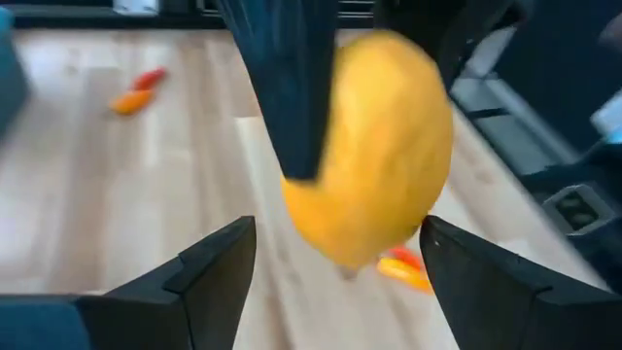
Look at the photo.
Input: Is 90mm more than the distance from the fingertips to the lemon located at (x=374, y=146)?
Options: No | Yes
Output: Yes
